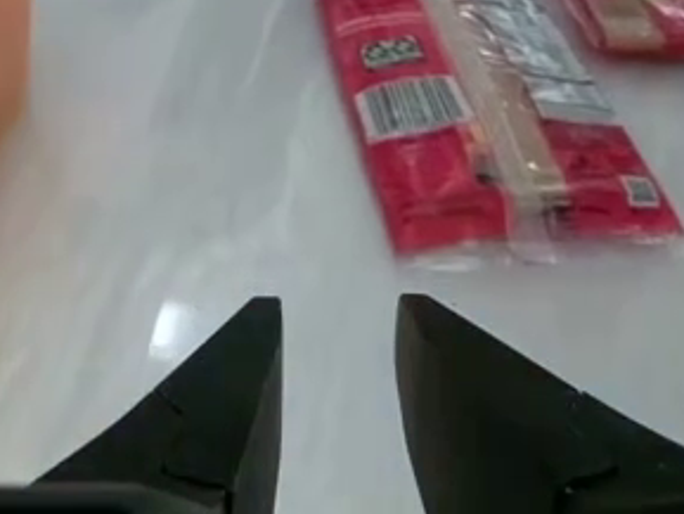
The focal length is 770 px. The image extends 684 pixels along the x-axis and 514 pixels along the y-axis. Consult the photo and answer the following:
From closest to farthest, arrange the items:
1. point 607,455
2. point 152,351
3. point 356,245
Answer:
point 607,455 → point 152,351 → point 356,245

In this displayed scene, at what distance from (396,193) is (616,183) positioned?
3.23 inches

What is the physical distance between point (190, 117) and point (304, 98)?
0.05m

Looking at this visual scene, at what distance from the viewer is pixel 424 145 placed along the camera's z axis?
0.906ft

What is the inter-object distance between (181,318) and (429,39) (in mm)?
164

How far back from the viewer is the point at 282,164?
0.27m

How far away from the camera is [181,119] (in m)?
0.28

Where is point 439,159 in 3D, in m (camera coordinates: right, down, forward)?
(0.033, -0.034, 0.271)

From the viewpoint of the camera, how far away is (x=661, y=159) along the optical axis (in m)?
0.31

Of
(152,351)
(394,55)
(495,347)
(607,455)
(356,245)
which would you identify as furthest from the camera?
(394,55)

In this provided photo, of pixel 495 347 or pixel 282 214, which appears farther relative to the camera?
pixel 282 214

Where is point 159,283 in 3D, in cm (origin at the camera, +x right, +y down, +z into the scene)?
(-5.5, 0.8, 22.8)

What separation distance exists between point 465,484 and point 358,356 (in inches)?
5.61

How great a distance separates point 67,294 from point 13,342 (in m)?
0.02

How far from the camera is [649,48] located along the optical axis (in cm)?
34.7

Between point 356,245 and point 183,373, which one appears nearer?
point 183,373

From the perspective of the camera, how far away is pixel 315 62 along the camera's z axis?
31.5 centimetres

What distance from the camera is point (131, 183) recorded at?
0.25 meters

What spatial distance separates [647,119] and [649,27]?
0.05 metres

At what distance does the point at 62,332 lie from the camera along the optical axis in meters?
0.21

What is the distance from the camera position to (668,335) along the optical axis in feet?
0.82

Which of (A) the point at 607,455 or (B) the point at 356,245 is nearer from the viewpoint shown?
(A) the point at 607,455

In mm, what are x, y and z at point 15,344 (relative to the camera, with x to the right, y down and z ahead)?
(-89, 24, 203)
